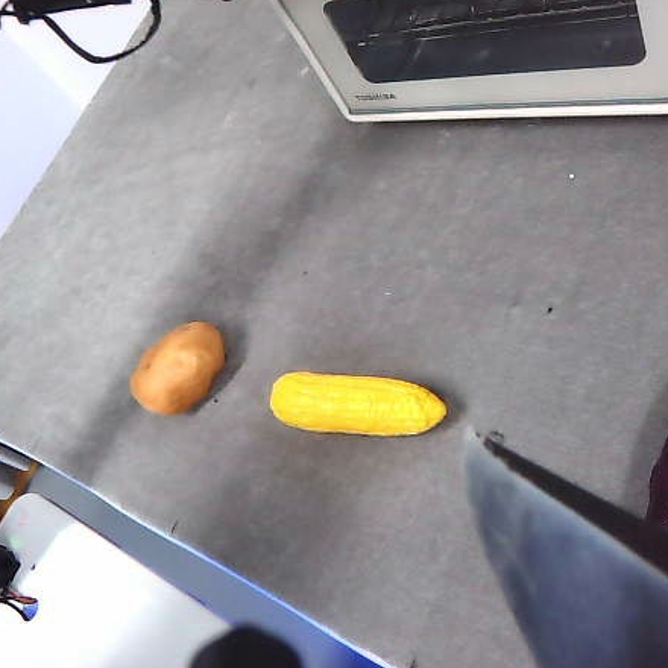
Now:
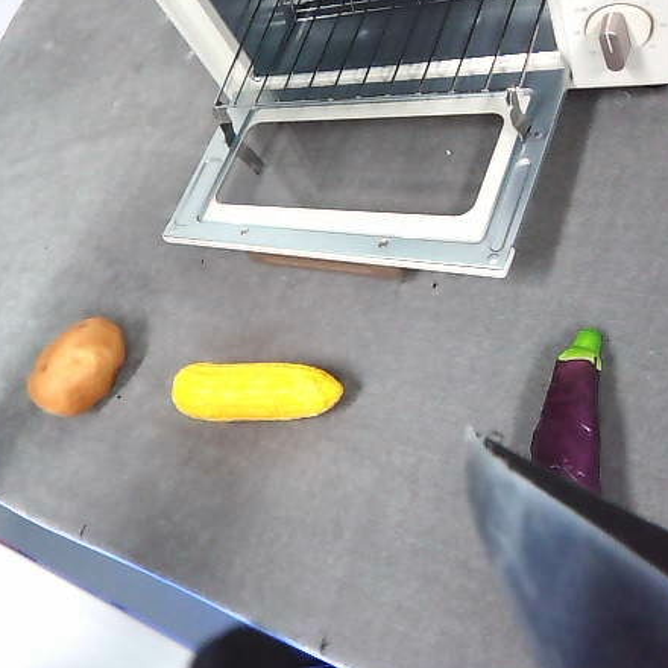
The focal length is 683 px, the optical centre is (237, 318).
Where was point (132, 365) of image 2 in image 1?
[231, 370]
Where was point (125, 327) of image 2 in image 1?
[225, 333]
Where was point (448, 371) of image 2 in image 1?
[560, 399]
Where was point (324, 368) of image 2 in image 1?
[426, 386]
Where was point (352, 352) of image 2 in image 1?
[457, 373]
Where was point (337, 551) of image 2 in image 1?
[432, 573]
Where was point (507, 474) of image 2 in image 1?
on the gripper
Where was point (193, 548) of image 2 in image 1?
[282, 555]
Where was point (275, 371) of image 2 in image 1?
[376, 385]
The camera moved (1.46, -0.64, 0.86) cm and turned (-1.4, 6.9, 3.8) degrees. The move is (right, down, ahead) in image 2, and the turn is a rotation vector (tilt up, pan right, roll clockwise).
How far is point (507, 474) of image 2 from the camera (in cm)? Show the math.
Match in image 1: it moves with the camera, so can't triangulate
Depth by eye ~ 11.3 cm
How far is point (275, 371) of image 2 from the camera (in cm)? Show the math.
Match in image 1: (376, 385)
Lens distortion: small
Corrected for the turn = (376, 385) rotated by (1.4, -6.9, -3.8) degrees = (295, 361)
Shift in x = 295 - 275 = 20 px
Pixels from centre = 295 - 237 = 58 px
Depth = (focal length * move right - pixels from centre * move ahead) / shift = (683 * 1.46 - 58 * 0.86) / 20 = (997.18 - 49.88) / 20 = 947.3 / 20 = 47.4 cm
